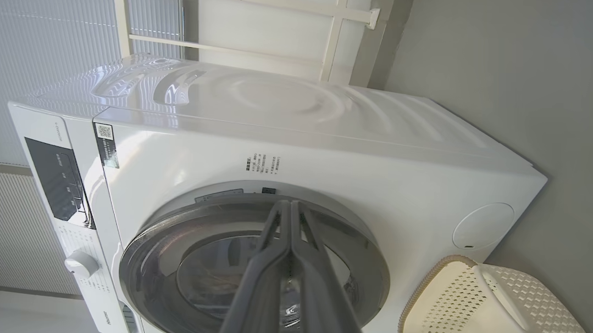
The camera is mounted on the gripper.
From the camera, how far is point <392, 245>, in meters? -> Roughly 0.469 m
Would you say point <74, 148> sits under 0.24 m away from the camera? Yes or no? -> No
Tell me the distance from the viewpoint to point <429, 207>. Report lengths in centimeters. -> Roughly 42.7 cm
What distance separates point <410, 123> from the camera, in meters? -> Roughly 0.510 m
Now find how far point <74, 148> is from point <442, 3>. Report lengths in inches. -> Roughly 36.8 in
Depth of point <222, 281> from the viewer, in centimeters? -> Roughly 52.3 cm
